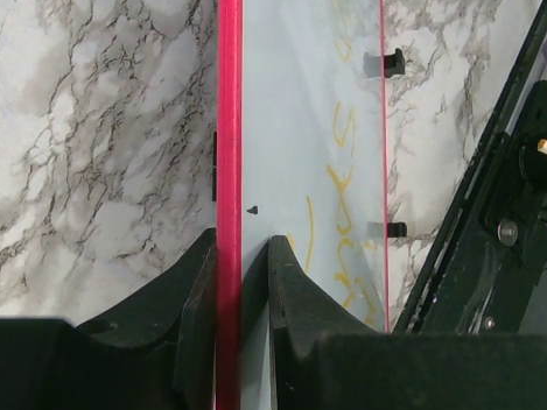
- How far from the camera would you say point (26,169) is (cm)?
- Approximately 29.2 cm
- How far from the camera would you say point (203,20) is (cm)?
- Approximately 35.0 cm
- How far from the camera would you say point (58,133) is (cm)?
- Approximately 30.2 cm
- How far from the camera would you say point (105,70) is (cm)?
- Approximately 31.6 cm
